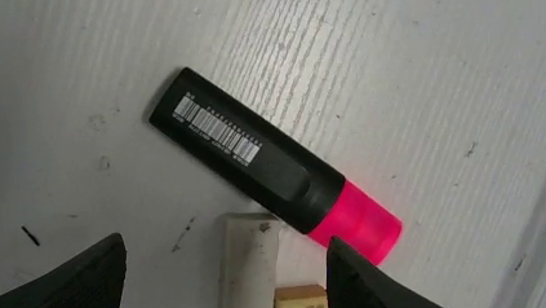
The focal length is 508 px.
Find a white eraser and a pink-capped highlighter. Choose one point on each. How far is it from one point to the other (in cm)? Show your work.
White eraser: pixel (248, 280), depth ≈ 19.6 cm
Pink-capped highlighter: pixel (263, 163), depth ≈ 18.2 cm
Offset across the image ≈ 4.4 cm
Depth offset = 19.6 − 18.2 = 1.4 cm
Distance = √(offset across the image² + depth offset²) = √(4.4² + 1.4²) = 4.6 cm
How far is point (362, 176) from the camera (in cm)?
20.6
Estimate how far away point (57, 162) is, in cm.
18.2
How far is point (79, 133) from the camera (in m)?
0.181
